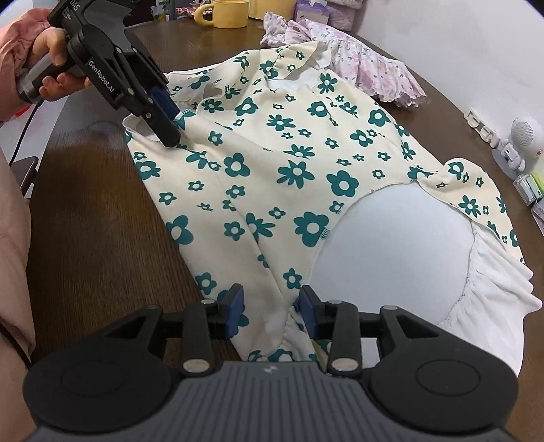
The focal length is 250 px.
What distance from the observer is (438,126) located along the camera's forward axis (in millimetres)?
350

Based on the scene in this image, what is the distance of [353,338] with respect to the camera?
2.77 inches

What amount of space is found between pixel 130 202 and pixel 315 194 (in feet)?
0.53

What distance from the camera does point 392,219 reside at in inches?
8.54

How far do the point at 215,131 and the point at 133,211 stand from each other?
10.5 centimetres

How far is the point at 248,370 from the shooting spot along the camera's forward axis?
0.175 ft

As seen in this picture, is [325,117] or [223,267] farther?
[325,117]

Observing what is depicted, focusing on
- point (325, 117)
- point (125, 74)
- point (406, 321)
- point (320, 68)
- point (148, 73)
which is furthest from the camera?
point (320, 68)

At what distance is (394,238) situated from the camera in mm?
207

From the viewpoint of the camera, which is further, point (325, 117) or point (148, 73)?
point (325, 117)

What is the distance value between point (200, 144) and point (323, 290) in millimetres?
174

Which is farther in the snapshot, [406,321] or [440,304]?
[440,304]

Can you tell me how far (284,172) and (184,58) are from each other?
0.35 m

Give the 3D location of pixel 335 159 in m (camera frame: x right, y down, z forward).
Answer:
(0.065, -0.074, 0.247)

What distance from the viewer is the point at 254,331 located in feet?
0.50

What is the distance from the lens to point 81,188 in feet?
0.64

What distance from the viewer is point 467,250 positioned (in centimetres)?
21.1

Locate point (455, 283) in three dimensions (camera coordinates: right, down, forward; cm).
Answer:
(17.1, 4.8, 19.0)

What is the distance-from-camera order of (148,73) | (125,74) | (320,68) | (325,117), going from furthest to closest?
(320,68) → (325,117) → (148,73) → (125,74)

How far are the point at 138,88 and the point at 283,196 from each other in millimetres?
157

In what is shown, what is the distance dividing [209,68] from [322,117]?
0.20 meters

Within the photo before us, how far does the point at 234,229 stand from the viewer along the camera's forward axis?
18.6 centimetres

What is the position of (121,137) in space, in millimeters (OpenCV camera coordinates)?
(-168, -106, 234)
